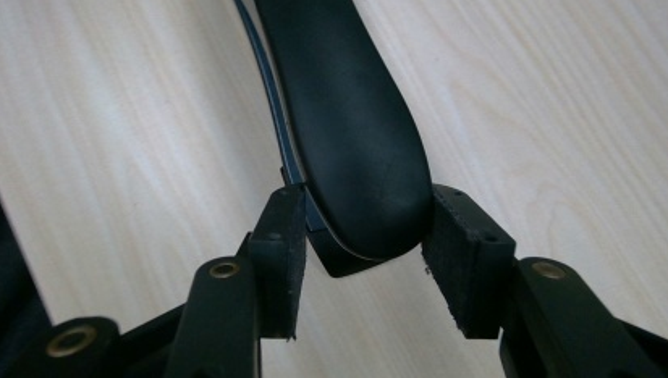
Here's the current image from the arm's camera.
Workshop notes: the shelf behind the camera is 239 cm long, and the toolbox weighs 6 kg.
Depth to the long glossy black plastic stapler at <350, 118>, please.
3.9 in

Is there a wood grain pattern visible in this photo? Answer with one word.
Yes

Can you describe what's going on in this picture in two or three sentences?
A black two-jawed gripper reaches in from the bottom of the picture and closes around the rounded end of a long, dark object that looks like a stapler. Behind it is a pale surface with a wood grain pattern.

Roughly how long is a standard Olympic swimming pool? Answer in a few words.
About 50 metres

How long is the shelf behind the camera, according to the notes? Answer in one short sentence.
The shelf behind the camera is 239 cm long.

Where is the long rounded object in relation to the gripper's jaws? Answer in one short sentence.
It is between the two jaws of the gripper.

How much more distant from the viewpoint is point <586, 215> than point <238, 267>?
4.7 in

